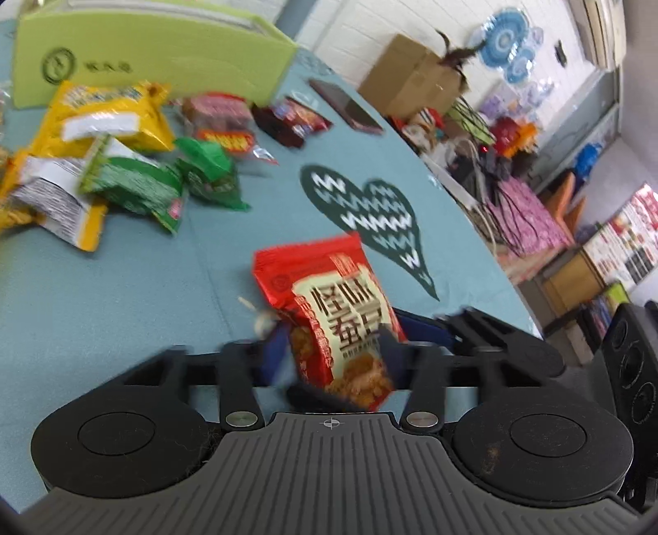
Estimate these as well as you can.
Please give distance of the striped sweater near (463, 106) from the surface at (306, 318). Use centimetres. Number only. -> No striped sweater visible.
